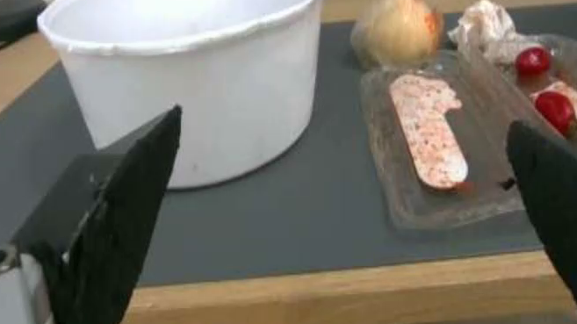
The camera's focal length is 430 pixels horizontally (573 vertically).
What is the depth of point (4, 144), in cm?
37.9
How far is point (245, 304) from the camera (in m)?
0.242
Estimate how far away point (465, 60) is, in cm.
43.1
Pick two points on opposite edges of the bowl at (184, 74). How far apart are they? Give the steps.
Real size: about 18.0 cm
Opposite edges: (71, 87), (317, 60)
Apparent size = sqrt((317 - 71)^2 + (87 - 60)^2) = 247 px
